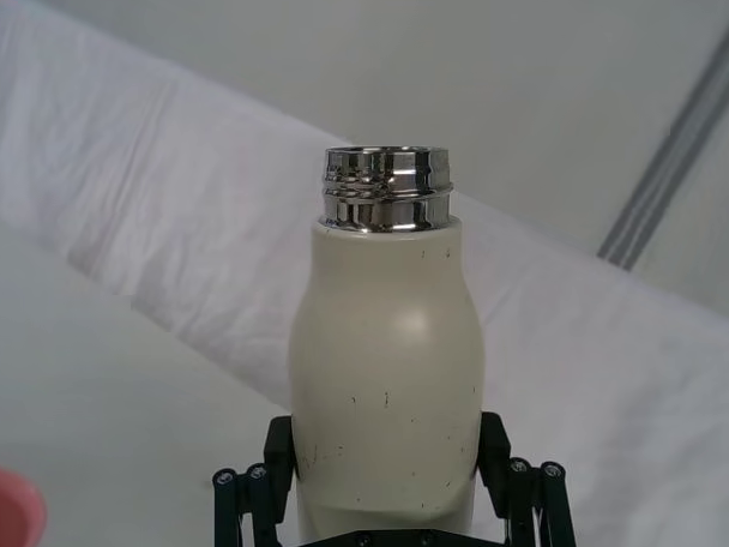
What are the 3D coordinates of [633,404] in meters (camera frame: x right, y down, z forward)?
(0.279, 0.136, 0.482)

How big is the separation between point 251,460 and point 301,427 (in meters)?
0.336

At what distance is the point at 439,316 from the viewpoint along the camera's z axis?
0.130 m

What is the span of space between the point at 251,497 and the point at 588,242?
2.214 feet

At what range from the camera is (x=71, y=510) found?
31.7cm

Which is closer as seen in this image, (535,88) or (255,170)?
(255,170)

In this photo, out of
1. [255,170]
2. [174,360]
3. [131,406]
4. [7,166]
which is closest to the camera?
[131,406]

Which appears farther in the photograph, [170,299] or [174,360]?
[170,299]

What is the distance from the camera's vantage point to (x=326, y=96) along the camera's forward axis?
82.2cm

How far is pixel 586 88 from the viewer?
692 millimetres

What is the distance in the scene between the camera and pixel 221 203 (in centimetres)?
63.7

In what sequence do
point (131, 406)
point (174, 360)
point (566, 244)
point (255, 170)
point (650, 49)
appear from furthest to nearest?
point (650, 49)
point (255, 170)
point (174, 360)
point (566, 244)
point (131, 406)

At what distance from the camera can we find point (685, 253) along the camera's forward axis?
2.156 ft

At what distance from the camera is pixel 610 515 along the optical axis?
494 millimetres

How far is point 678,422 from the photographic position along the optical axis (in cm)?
47.0

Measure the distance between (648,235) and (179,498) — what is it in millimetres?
668

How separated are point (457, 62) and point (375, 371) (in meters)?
0.734

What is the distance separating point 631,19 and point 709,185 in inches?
10.24

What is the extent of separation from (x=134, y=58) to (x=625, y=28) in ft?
2.317

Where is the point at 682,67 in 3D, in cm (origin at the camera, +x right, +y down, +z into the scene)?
(44.5, -28.8, 65.3)

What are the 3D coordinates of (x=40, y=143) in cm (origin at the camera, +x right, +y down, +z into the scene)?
(-51.2, -20.5, 74.3)

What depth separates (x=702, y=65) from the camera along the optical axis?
64.6 centimetres
